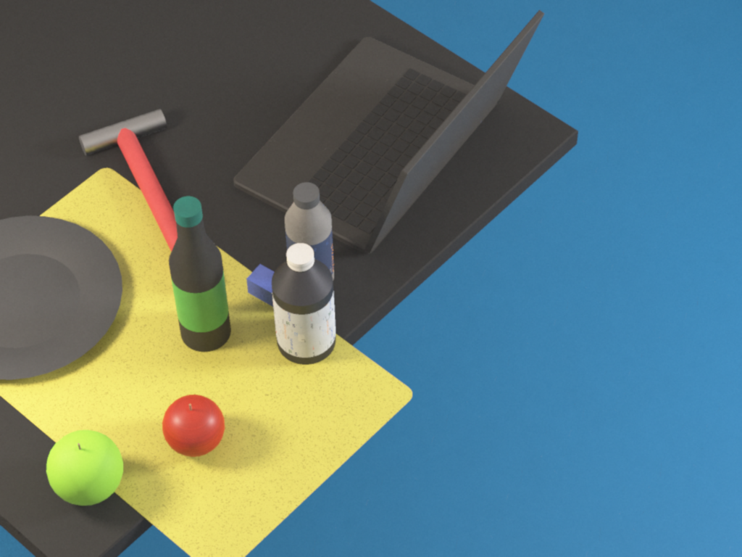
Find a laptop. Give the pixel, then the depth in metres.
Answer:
(376,136), 2.287 metres

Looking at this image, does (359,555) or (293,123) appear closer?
(293,123)

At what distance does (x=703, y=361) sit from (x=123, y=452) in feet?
4.026

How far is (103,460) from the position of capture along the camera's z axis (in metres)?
1.931

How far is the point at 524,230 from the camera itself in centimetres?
309.8

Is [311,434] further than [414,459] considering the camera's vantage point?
No

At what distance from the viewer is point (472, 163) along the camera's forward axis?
2.274 m

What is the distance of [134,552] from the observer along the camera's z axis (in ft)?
8.937

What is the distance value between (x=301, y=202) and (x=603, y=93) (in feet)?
4.524

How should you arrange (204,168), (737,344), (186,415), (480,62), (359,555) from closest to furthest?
(186,415) < (204,168) < (359,555) < (737,344) < (480,62)

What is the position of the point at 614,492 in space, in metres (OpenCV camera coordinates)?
(0.378, 0.333, 2.776)

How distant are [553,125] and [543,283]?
747 mm

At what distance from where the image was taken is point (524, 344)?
9.677 feet

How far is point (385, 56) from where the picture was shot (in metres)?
2.375

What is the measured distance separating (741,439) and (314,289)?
1090 millimetres

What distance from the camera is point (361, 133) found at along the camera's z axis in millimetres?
2291

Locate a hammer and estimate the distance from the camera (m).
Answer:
(138, 163), 2.247 m

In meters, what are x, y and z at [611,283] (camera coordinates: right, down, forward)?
(0.407, 0.009, 3.024)

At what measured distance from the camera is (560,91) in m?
3.298
